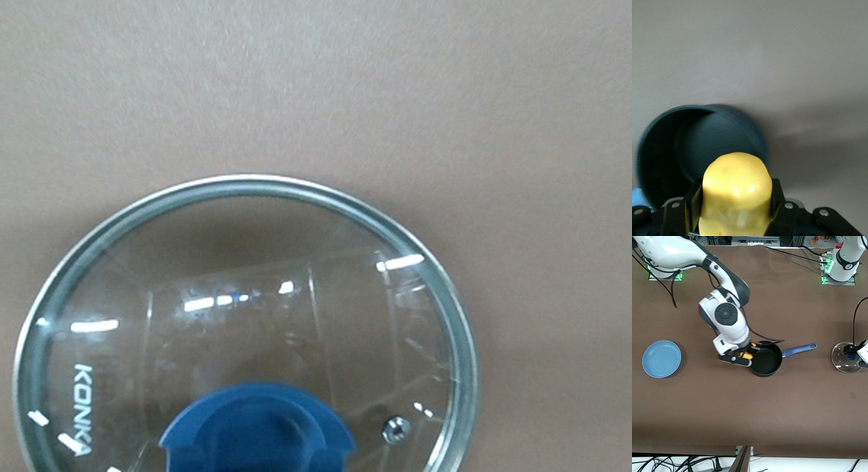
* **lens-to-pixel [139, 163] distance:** 7.6 inches
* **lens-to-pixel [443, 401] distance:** 8.8 inches
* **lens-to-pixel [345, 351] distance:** 8.5 inches
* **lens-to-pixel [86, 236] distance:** 7.6 inches
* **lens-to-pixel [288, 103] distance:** 7.7 inches
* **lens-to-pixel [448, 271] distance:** 8.5 inches
